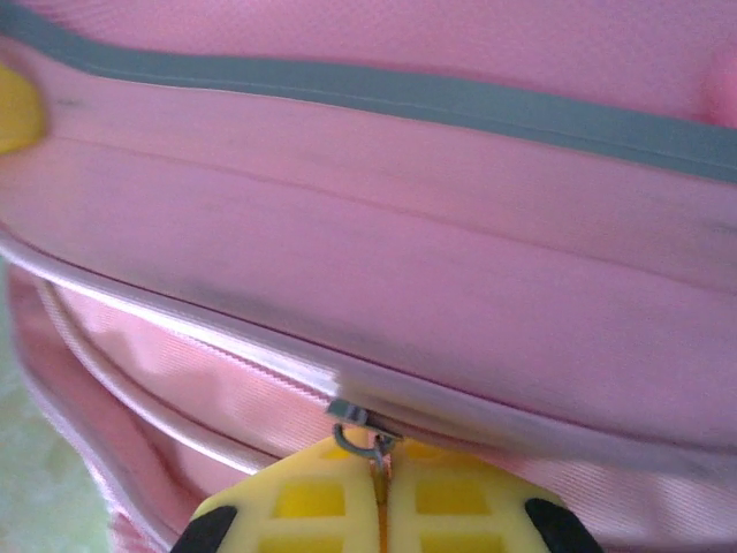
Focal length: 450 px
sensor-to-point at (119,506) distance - 14.3 centimetres
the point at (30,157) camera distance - 10.6 centimetres
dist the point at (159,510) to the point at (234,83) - 12.0 centimetres
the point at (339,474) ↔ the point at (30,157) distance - 10.3 centimetres
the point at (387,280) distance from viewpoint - 8.4 centimetres
